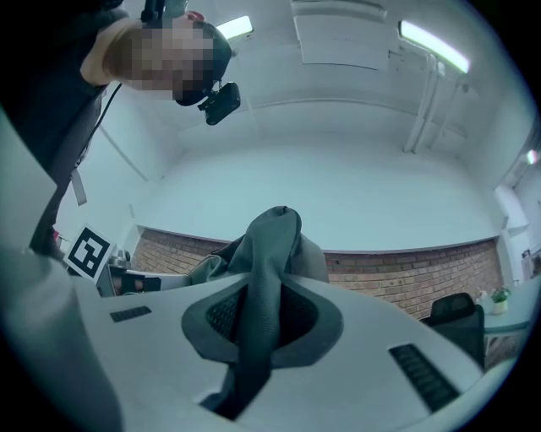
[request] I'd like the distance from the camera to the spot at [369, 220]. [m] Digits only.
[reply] 0.823
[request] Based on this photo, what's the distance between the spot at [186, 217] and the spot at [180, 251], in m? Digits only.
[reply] 0.362
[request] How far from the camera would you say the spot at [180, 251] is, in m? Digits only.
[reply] 1.143
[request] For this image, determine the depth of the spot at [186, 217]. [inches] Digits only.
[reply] 47.0
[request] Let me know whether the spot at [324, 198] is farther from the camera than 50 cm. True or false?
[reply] True
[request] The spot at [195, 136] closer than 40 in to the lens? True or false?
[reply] False
